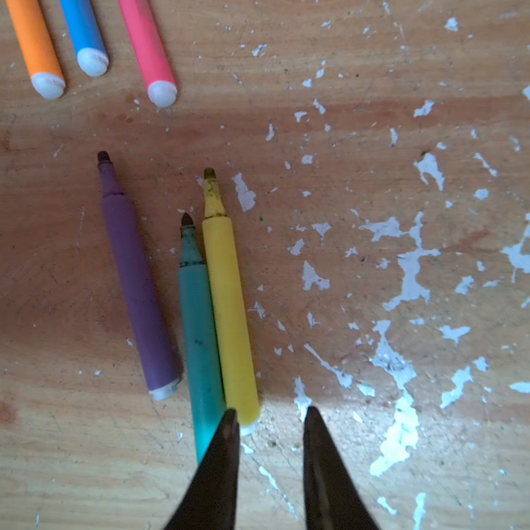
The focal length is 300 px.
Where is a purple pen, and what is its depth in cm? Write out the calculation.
Pixel: (158, 361)
Opposite edges: (104, 151), (167, 396)
Size in the image = √((167 - 104)² + (396 - 151)²) = 253 px
True size ≈ 12.4 cm
Distance from the camera = focal length × true size / size in the image = 300 × 12.4 / 253 = 14.7 cm
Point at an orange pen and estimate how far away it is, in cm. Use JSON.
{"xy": [23, 23], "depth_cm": 16.0}
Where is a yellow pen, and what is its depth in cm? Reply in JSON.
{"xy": [223, 266], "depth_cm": 14.8}
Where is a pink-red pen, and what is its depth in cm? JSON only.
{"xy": [158, 78], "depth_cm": 15.2}
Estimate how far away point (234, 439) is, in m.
0.082
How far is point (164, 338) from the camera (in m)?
0.152
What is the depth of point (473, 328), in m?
0.147
